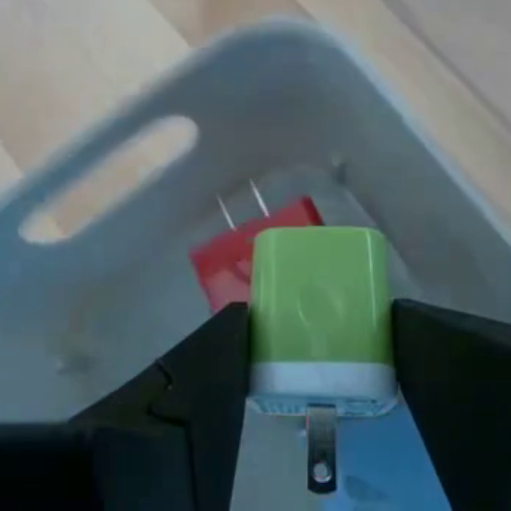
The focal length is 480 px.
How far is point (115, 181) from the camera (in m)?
0.203
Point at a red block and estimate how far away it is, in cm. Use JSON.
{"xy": [228, 259], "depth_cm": 14.7}
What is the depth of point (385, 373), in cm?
9.7
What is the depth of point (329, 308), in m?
0.101
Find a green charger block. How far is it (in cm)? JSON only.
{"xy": [318, 306], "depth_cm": 10.1}
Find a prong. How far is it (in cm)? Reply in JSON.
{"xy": [318, 459], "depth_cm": 9.3}
